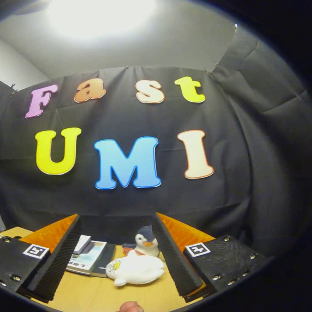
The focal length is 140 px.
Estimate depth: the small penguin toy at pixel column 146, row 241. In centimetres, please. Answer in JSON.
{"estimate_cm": 38.0}
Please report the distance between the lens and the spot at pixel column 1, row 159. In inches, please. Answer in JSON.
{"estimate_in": 22.6}
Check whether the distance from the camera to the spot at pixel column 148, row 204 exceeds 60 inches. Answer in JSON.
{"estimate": false}
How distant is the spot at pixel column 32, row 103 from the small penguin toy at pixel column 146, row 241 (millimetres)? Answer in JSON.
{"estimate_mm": 1260}
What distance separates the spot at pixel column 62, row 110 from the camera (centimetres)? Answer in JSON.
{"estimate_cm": 73.1}
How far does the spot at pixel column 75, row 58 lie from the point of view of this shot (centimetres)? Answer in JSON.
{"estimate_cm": 151.1}
